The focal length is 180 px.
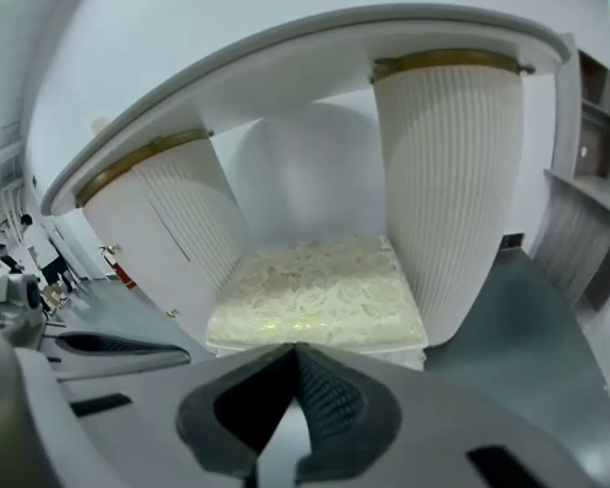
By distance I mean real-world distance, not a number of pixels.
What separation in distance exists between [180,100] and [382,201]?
2.420ft

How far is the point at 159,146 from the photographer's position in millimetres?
267

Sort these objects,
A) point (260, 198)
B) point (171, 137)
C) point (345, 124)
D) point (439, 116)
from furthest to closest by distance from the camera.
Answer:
point (260, 198), point (345, 124), point (171, 137), point (439, 116)

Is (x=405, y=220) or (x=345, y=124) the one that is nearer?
(x=405, y=220)

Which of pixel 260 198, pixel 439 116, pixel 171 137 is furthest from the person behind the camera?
pixel 260 198

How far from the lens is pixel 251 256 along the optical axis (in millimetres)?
427

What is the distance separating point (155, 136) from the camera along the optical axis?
0.234 m

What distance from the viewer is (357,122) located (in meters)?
0.576

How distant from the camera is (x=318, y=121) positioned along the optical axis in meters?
0.583

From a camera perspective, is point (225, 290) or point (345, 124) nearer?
point (225, 290)

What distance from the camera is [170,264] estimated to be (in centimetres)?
35.8

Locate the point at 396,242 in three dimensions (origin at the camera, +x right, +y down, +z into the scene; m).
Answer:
(0.210, -0.003, 0.400)

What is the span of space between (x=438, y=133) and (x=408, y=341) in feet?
0.952

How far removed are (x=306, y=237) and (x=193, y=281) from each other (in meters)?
0.557

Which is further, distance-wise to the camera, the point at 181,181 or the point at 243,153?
the point at 243,153

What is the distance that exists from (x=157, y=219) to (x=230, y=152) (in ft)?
1.562

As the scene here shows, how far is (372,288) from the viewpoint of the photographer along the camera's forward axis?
263 mm

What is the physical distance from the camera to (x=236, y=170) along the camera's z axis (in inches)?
27.71

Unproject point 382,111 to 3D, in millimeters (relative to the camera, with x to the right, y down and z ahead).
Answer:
(145, -246, 291)

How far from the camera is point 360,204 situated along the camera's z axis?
75.1 cm

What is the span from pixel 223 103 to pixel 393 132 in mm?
292

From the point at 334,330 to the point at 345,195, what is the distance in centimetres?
61.0

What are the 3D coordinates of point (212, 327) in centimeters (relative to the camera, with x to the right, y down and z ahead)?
(-16.2, 14.6, 28.5)
